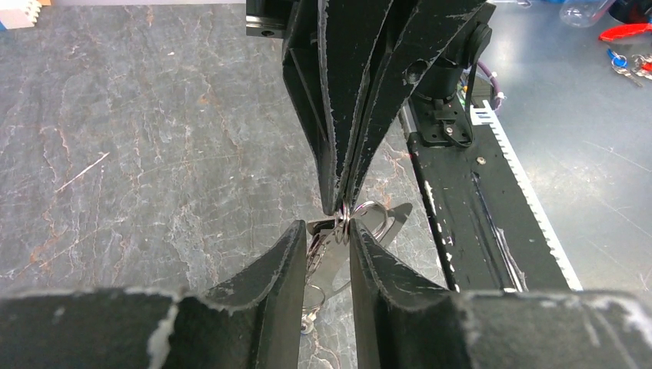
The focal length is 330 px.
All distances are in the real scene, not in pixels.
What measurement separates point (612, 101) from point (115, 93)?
71.4 cm

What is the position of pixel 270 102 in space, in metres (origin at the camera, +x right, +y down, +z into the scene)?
(-0.084, -0.114, 0.458)

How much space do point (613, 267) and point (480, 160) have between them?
173mm

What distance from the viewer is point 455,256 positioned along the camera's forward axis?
34.2 cm

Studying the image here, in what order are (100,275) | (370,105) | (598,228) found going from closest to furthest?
1. (370,105)
2. (100,275)
3. (598,228)

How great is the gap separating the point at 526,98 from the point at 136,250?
0.54m

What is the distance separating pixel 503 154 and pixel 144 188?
43.5cm

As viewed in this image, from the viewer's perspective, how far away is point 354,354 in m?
0.29

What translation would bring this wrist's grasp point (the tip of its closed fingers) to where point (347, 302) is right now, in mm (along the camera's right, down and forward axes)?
(18, 91, 163)

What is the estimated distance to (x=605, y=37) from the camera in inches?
22.46

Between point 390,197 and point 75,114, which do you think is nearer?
point 390,197

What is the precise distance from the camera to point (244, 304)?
6.5 cm

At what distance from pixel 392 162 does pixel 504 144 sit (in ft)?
0.50

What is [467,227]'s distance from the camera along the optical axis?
360 mm

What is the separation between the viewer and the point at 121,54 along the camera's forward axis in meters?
0.51

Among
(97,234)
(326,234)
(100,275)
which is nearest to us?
(326,234)

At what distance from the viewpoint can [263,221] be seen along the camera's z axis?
35.7cm

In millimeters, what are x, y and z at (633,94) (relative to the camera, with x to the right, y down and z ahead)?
(456, -138, 496)

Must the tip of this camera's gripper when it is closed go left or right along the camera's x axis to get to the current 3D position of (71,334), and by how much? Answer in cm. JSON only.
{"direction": "left", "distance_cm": 2.3}

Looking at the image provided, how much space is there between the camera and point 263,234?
0.35m

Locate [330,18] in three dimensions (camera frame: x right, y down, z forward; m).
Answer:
(0.000, -0.048, 0.095)

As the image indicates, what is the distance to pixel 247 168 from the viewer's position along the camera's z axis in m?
0.40

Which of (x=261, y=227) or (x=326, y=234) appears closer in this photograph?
(x=326, y=234)

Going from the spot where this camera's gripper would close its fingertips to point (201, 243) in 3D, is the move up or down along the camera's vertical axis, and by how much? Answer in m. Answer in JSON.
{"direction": "down", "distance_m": 0.041}

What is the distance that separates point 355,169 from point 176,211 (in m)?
0.28

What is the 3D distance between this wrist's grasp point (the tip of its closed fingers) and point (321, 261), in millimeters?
30

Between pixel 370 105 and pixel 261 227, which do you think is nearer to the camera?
pixel 370 105
